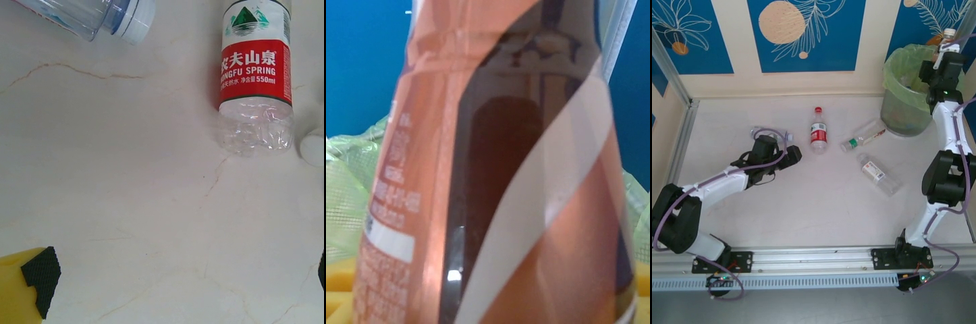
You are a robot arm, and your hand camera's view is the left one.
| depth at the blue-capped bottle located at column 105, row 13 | 164 mm. |
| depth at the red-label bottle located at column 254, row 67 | 207 mm. |
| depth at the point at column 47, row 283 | 93 mm. |
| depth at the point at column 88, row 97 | 188 mm. |
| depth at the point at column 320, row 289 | 284 mm. |
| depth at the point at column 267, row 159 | 271 mm. |
